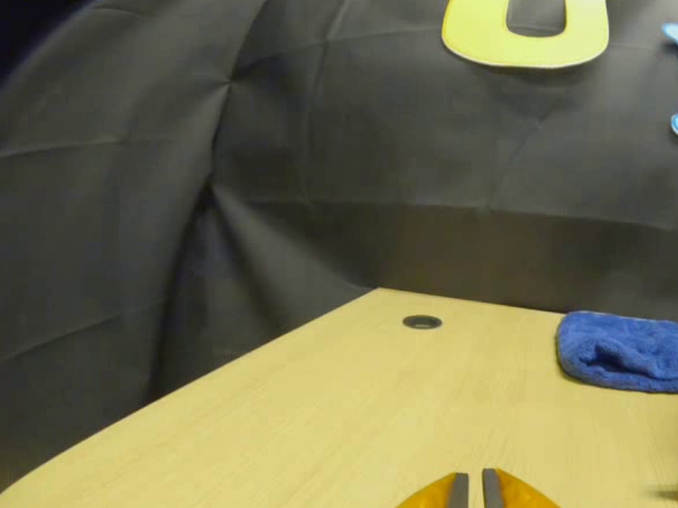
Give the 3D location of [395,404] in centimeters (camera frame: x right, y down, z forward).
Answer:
(4.7, 16.1, 32.1)

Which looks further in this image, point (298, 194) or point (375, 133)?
point (298, 194)

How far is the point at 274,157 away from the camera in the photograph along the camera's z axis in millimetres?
768

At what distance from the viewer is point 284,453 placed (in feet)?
0.837

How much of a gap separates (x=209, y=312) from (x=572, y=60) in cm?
95.3

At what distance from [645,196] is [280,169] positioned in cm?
68.8

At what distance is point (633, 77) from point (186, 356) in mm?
1140

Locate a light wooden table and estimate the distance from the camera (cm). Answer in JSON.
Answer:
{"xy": [287, 410], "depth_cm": 32.0}

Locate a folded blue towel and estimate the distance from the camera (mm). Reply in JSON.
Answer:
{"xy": [673, 355], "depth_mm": 289}

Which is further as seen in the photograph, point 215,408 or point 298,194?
point 298,194

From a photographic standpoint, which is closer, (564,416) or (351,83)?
(564,416)

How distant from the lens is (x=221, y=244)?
84.2 cm

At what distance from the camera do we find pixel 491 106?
1.804ft

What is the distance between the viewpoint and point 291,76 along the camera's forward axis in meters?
0.720

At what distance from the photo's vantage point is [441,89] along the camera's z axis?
0.589m

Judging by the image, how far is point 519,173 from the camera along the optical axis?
1.768 ft

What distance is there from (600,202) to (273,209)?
2.056 feet

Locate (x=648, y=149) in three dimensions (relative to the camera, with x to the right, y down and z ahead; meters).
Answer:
(0.464, -0.225, 0.421)

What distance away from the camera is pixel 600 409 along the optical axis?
0.261 meters
